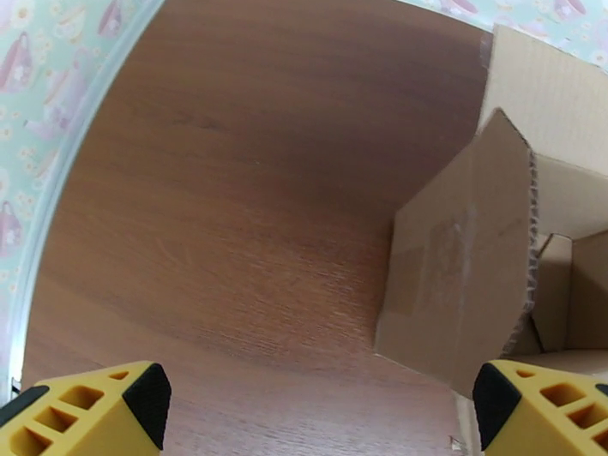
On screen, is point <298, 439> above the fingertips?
No.
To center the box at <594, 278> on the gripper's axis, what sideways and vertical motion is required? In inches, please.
You'd move 11 in right and 5 in down.
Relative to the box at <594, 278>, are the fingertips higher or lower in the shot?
In the shot, the fingertips appear lower than the box at <594, 278>.
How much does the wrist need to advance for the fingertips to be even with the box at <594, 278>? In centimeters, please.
Looks like 16 cm.
